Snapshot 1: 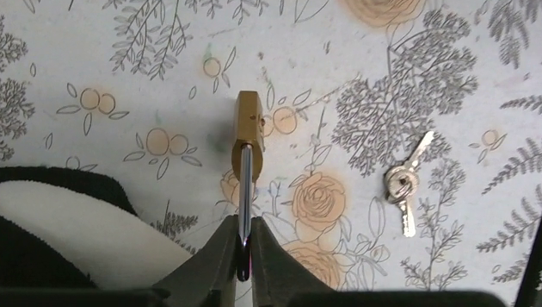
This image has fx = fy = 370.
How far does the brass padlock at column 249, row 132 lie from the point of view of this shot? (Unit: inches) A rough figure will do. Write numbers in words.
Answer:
Five inches
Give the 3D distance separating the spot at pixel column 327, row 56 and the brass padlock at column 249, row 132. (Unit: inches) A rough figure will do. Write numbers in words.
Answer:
Three inches
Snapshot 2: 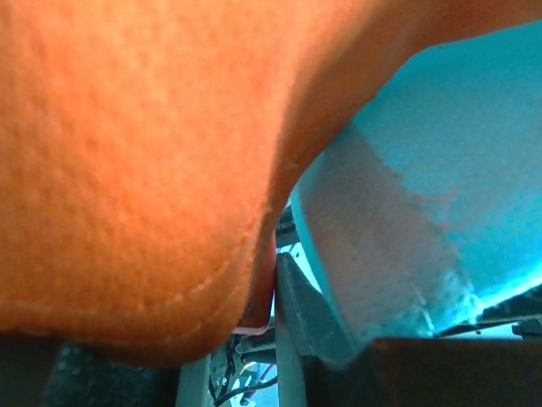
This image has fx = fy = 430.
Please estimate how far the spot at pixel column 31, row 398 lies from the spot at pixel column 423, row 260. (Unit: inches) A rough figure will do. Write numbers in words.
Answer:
Three inches
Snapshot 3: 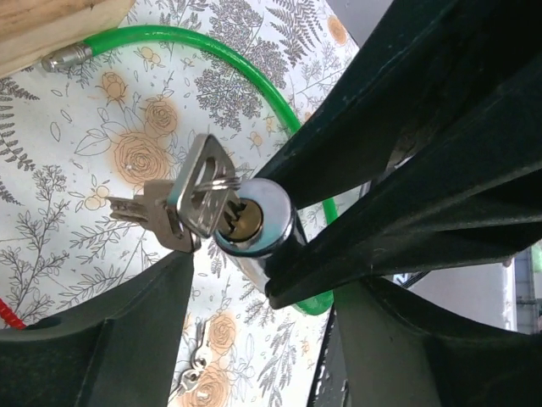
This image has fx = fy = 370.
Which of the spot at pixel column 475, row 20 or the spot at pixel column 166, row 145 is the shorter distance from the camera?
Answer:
The spot at pixel column 475, row 20
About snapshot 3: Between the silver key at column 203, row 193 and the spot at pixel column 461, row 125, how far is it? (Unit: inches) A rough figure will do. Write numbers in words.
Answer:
Two inches
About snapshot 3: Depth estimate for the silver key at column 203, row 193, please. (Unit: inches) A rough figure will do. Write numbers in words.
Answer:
Three inches
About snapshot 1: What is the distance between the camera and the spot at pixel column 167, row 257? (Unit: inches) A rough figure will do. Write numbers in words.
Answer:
Six inches
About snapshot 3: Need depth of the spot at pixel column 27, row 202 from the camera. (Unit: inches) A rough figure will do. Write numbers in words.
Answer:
Eight inches
